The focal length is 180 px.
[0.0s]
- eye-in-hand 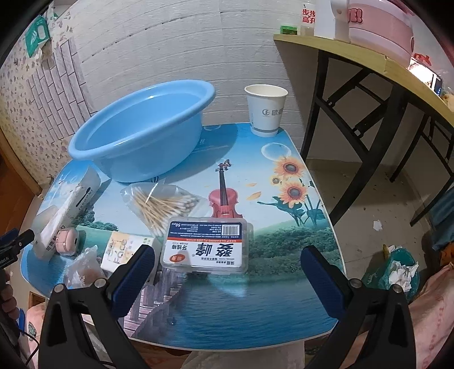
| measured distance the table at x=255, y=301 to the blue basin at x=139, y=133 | 19.6 cm. |
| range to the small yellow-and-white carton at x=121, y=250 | 15.1 cm. |
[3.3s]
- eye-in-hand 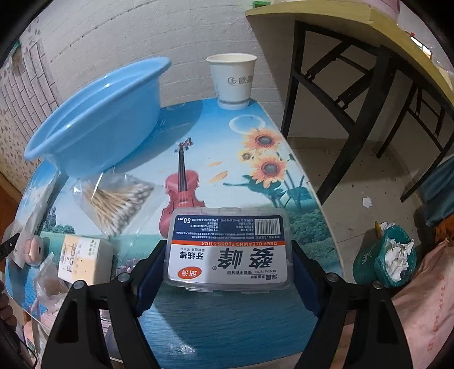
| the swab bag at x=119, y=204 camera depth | 14.6 cm. |
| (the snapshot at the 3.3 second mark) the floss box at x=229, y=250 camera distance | 9.8 cm. |
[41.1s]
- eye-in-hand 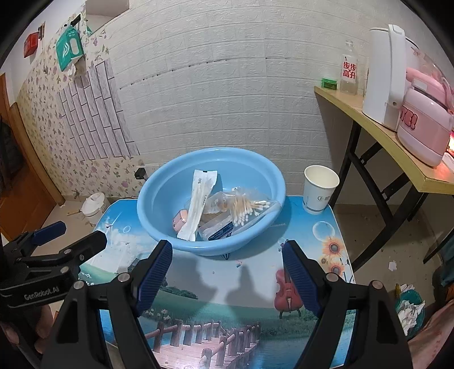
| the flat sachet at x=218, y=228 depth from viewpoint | 27.8 cm. |
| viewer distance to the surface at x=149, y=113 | 71.4 cm. |
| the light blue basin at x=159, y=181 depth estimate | 34.0 cm. |
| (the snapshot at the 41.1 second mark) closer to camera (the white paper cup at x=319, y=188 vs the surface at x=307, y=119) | The white paper cup at x=319, y=188. |
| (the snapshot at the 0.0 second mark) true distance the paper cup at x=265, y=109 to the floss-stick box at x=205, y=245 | 22.4 cm. |
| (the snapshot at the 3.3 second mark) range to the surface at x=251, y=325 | 9.6 cm. |
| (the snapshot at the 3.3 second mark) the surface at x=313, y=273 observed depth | 7.4 cm. |
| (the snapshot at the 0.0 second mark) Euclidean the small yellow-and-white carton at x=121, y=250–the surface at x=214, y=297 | 10.5 cm. |
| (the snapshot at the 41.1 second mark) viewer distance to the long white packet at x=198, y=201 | 32.2 cm. |
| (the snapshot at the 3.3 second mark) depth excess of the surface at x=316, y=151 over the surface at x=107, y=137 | 81.3 cm. |
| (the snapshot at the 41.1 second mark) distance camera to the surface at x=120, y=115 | 72.7 cm. |
